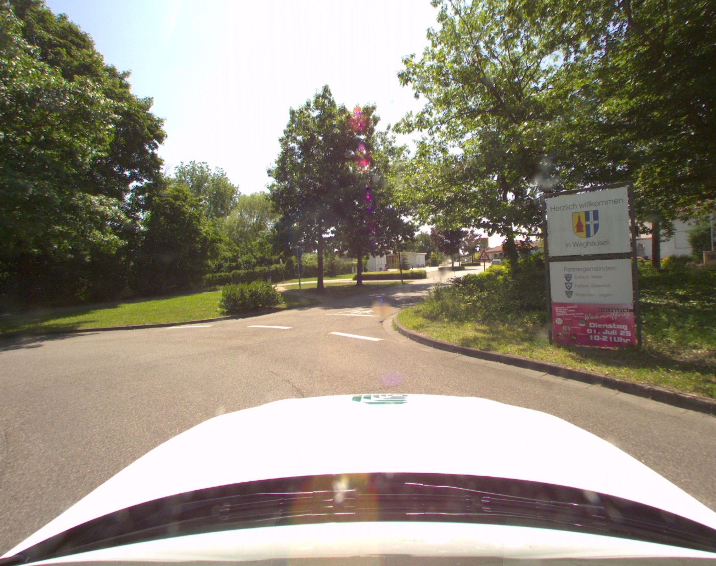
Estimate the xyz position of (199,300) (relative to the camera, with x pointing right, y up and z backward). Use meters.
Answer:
(-8.56, -0.89, -19.18)

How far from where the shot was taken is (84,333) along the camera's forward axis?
11093 mm

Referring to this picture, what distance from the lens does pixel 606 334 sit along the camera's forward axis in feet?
17.8

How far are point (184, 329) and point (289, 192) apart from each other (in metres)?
12.2

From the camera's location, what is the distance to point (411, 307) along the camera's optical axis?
1188 cm

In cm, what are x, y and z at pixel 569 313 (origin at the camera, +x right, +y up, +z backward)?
(360, -51, -569)

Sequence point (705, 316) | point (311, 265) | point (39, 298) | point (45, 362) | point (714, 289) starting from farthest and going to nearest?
point (311, 265), point (39, 298), point (714, 289), point (45, 362), point (705, 316)

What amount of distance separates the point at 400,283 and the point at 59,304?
2115 cm

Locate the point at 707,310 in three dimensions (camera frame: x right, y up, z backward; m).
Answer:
(7.01, -0.55, -6.57)

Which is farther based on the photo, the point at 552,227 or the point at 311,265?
the point at 311,265

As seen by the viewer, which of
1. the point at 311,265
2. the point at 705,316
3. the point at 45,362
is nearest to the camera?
the point at 705,316

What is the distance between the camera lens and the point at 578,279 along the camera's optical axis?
5598 millimetres

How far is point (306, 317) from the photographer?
11383mm

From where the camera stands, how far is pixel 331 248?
1080 inches

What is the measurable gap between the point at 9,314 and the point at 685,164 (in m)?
26.3

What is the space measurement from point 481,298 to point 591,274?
516 centimetres

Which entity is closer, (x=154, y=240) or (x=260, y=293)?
(x=260, y=293)

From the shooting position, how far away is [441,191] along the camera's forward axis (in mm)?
13239

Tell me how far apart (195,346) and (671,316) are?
9643 millimetres

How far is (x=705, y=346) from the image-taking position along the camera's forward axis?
15.6 feet

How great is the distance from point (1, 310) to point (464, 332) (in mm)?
22111

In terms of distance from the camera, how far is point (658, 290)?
1041cm

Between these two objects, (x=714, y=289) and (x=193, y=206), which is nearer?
(x=714, y=289)
